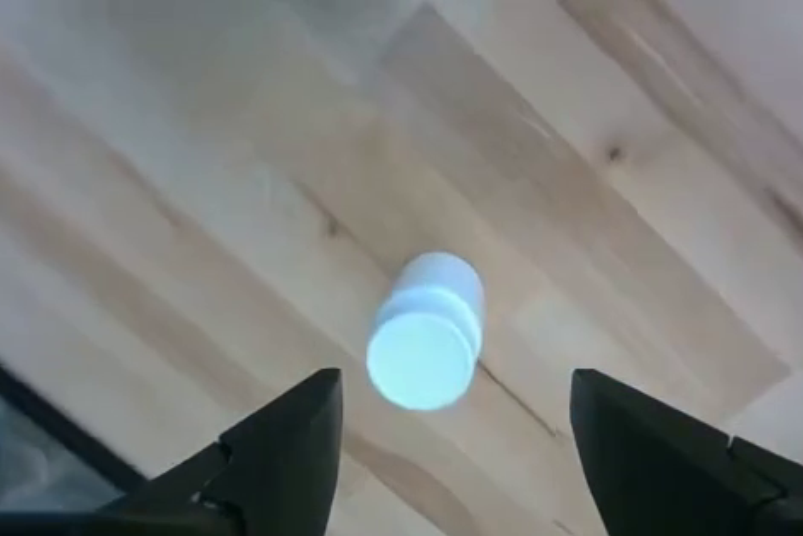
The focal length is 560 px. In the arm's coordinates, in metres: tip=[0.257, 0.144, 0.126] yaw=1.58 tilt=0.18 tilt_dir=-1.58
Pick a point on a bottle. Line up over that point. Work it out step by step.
Bottle: at (428, 333)
Where the gripper would land: (498, 239)
Offset right in the picture: about -0.018 m
Offset up in the picture: about -0.014 m
Picture right, in the arm's axes = (cos(yaw), sin(yaw)) = (cos(1.58), sin(1.58)) = (-0.009, 1.000)
Picture up, in the arm's axes = (-sin(yaw), cos(yaw)) = (-1.000, -0.009)
Move = offset right * picture right + offset up * picture up = -0.018 * (-0.009, 1.000) + (-0.014) * (-1.000, -0.009) = (0.014, -0.018) m
New position = tip + move = (0.257, 0.144) + (0.014, -0.018) = (0.271, 0.126) m
Length of the move = sqrt(0.014^2 + (-0.018)^2) = 0.023 m
Already lined up (within 0.02 m)? 0.023 >= 0.02, so no
